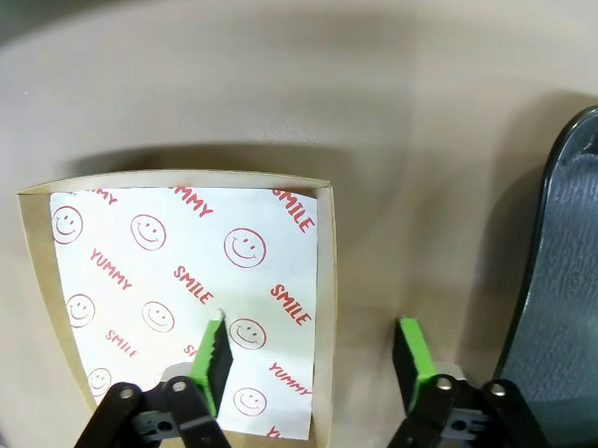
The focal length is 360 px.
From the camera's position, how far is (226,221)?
5.36 inches

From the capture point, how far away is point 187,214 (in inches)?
5.40

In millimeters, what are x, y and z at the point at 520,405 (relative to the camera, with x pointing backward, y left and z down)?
(-75, -60, 49)

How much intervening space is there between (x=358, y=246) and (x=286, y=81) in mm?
68

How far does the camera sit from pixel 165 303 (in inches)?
6.02

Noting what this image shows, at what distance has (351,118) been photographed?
122mm

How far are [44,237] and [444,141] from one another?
0.170 m

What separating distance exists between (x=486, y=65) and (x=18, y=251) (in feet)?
0.807

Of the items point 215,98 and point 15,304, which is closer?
point 215,98

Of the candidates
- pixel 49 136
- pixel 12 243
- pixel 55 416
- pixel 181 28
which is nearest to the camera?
pixel 181 28

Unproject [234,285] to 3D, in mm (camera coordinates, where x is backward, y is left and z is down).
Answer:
(-145, 27, 25)

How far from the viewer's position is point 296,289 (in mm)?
142

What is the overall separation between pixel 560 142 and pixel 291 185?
9.3cm

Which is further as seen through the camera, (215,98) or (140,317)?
(140,317)

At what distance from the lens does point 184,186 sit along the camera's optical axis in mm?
133

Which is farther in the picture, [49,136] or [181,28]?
[49,136]

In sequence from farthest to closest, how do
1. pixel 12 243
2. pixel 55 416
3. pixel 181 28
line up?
pixel 55 416 → pixel 12 243 → pixel 181 28

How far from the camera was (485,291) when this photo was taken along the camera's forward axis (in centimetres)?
13.9

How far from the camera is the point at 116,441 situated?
0.070m

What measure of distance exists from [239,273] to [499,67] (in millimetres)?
128

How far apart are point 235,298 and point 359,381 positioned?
7.2 centimetres

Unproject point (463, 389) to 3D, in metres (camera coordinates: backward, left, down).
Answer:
(-0.090, -0.048, 0.048)

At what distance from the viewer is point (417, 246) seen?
0.447 ft
